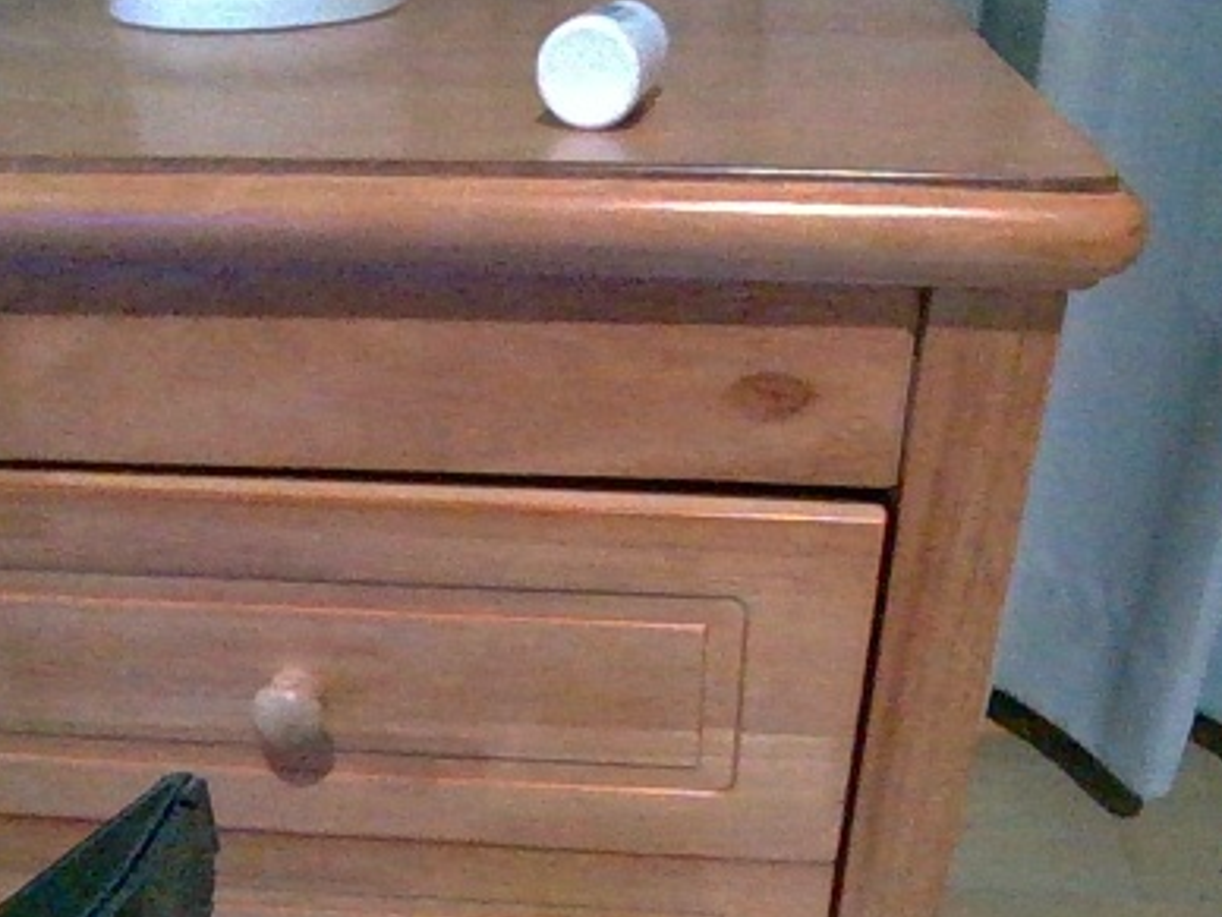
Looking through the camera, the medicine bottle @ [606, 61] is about 0.354 m away.
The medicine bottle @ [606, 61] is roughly 0.030 m across.
